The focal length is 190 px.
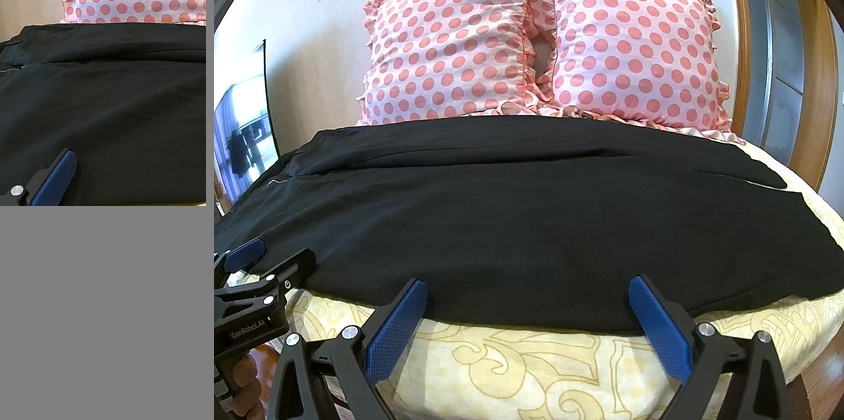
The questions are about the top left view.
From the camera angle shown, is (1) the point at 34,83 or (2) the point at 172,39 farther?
(2) the point at 172,39

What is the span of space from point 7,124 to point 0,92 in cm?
8.2

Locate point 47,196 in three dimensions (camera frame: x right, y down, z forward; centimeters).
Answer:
(-2.9, 4.4, 8.0)

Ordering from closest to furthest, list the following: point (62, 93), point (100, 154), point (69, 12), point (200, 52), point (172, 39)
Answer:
point (100, 154)
point (62, 93)
point (200, 52)
point (172, 39)
point (69, 12)

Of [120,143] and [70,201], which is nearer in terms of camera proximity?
[70,201]

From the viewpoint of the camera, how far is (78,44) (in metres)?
0.297

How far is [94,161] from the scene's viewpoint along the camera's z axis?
4.60 inches

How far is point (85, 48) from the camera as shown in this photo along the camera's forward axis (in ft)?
0.830

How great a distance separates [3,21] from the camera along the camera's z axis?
0.707 m

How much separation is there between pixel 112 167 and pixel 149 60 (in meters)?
0.162

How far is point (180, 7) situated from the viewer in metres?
0.383

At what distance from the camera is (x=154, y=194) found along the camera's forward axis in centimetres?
8.9

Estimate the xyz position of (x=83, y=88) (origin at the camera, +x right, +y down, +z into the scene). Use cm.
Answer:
(-2.0, -1.4, 19.1)

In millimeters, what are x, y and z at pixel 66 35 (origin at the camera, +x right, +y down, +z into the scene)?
(-89, -149, 401)

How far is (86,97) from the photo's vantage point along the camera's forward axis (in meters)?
0.178

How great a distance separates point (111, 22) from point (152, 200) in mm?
455

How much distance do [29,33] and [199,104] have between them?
1.478 ft

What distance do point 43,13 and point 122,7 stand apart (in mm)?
375

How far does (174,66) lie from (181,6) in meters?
0.274

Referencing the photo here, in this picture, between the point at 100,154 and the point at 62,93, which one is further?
the point at 62,93

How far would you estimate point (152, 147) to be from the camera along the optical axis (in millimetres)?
119

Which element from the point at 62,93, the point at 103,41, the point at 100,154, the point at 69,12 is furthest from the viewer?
the point at 69,12

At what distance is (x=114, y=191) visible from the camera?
9.6 centimetres
